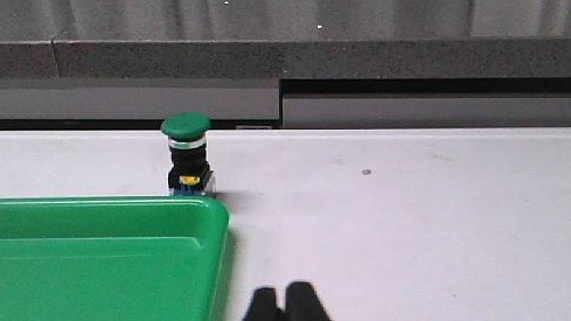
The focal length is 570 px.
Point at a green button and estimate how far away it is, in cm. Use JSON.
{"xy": [187, 126], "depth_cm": 43.6}
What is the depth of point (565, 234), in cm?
43.5
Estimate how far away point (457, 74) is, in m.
0.56
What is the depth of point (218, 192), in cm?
49.9
